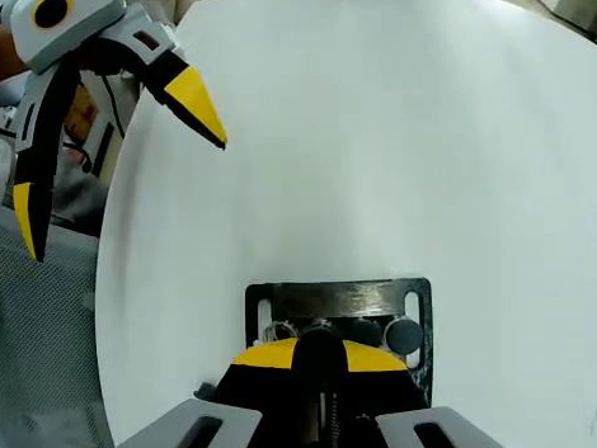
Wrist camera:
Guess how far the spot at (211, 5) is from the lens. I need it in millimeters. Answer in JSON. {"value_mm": 347}
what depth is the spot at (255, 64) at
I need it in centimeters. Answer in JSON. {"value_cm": 27}
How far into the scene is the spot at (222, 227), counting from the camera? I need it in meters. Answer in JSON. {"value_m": 0.22}
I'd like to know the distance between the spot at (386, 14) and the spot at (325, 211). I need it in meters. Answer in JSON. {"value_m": 0.31}
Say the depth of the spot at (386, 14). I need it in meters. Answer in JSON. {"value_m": 0.28}
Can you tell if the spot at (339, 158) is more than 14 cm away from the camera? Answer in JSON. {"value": true}
